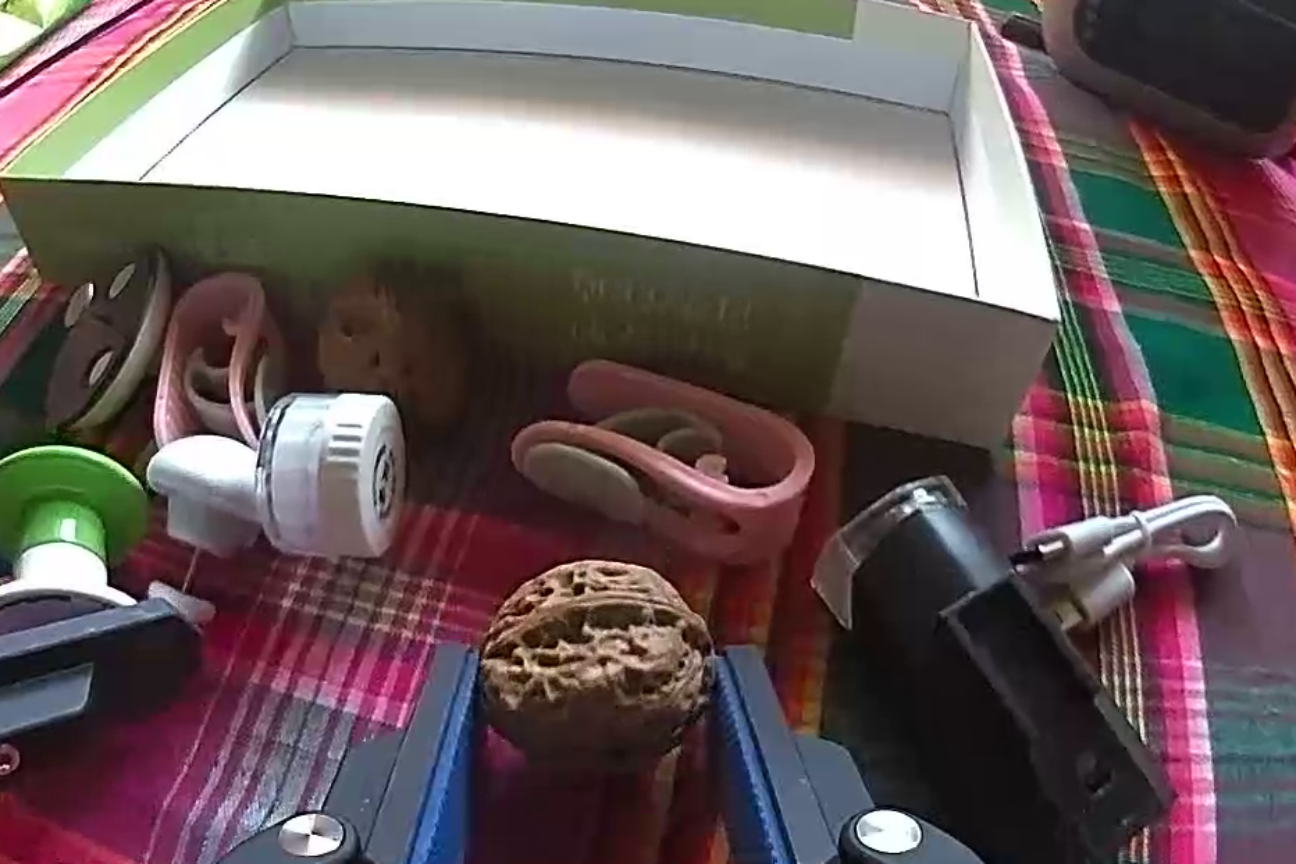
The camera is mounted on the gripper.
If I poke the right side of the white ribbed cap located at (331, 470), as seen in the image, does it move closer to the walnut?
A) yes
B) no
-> B
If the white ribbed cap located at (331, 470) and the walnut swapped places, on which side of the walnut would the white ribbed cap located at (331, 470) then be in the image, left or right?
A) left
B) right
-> B
